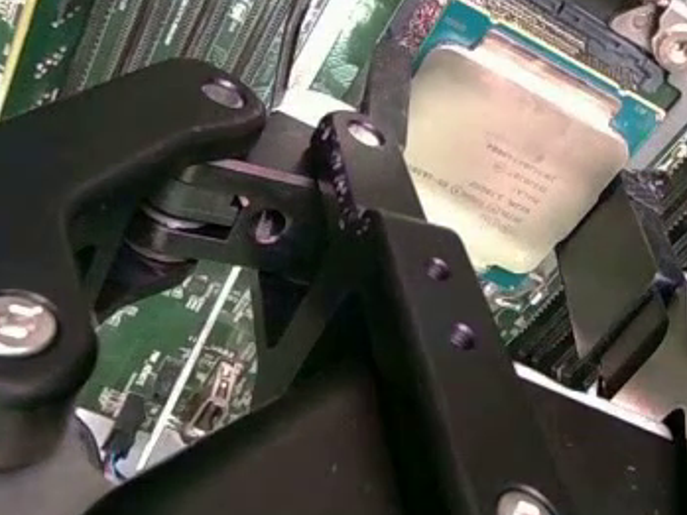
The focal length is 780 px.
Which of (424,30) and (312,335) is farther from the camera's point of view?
(424,30)

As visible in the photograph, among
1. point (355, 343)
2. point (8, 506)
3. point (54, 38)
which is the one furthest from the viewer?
point (54, 38)

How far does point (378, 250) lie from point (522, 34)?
6.5cm

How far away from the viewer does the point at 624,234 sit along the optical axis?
13.5 centimetres

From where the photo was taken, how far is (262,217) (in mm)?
109

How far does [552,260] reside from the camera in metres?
0.178

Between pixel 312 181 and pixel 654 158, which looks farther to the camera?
pixel 654 158

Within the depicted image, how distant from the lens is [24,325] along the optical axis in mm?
65

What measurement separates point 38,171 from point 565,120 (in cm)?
9.0

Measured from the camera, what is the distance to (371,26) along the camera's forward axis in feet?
0.490

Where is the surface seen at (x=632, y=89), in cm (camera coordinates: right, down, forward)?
(5.8, -3.4, 14.8)

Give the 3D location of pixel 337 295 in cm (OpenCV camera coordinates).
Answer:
(0.0, 0.4, 9.3)

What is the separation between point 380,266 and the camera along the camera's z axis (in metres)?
0.083

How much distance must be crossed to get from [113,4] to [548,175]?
0.090 m

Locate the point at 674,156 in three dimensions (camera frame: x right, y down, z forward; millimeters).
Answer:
(71, -22, 159)

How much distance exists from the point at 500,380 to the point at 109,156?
4.7 centimetres

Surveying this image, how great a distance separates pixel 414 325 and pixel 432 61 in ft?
0.228

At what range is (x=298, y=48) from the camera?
0.154 m

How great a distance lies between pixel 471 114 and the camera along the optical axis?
0.451ft

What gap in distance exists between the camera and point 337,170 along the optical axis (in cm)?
10.2

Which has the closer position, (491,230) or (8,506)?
(8,506)

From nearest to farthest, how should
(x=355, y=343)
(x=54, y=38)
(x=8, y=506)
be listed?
(x=8, y=506)
(x=355, y=343)
(x=54, y=38)
